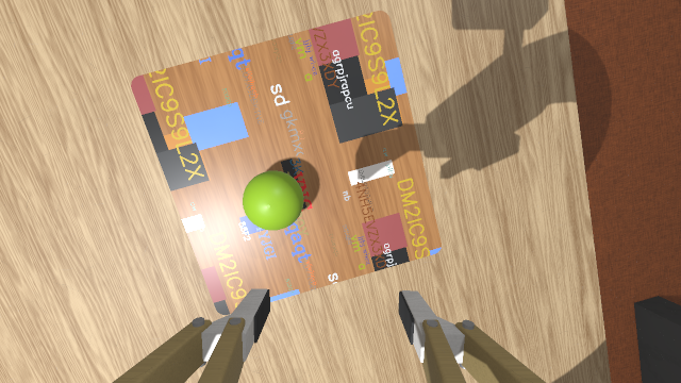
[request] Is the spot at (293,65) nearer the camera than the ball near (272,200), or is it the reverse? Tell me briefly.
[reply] The ball near (272,200), by the look of it.
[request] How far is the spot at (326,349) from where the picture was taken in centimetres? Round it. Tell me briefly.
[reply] Roughly 34 centimetres from the viewpoint.
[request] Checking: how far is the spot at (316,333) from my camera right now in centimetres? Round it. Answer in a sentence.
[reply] The spot at (316,333) sits about 33 centimetres away.
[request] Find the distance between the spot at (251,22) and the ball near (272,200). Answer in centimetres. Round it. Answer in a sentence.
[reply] They're about 18 centimetres apart.
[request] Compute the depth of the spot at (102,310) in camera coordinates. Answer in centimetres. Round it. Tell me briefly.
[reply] Depth: 31 centimetres.
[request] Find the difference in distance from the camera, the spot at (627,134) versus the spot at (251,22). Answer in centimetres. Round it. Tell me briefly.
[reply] 83 centimetres more distance.
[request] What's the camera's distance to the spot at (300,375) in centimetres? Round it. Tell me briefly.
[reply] Roughly 34 centimetres.
